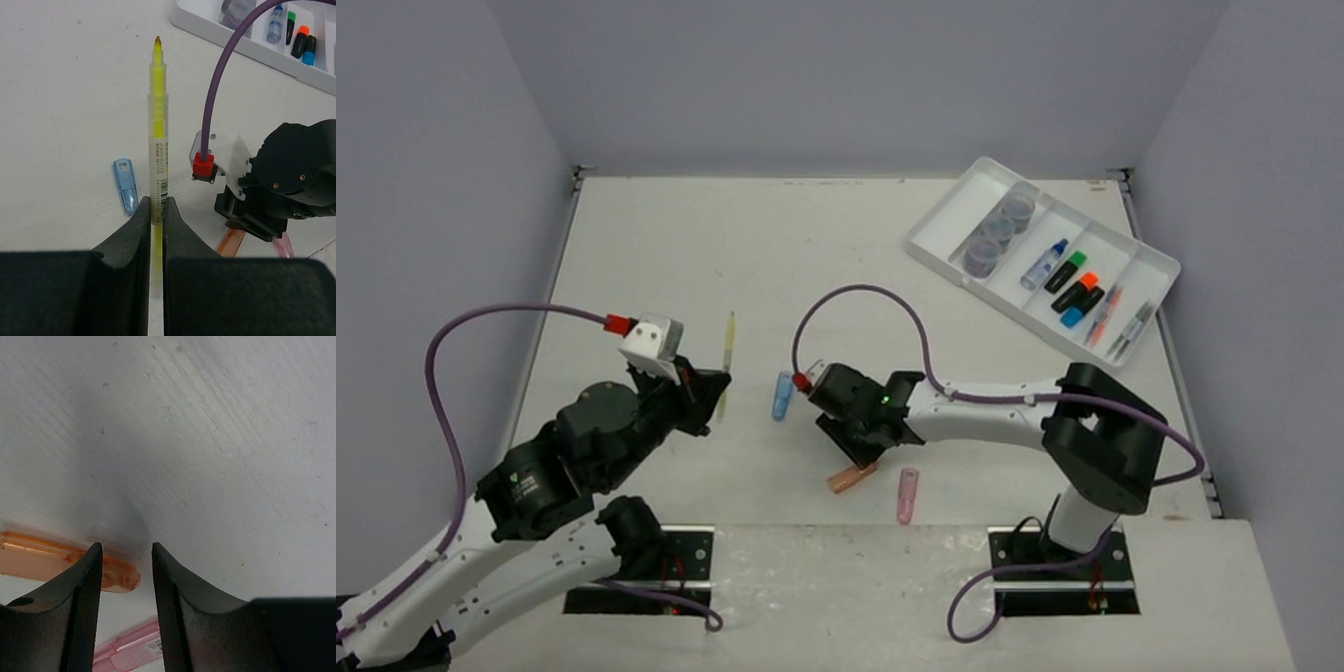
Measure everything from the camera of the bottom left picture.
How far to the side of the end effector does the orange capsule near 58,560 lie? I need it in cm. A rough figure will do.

left 4

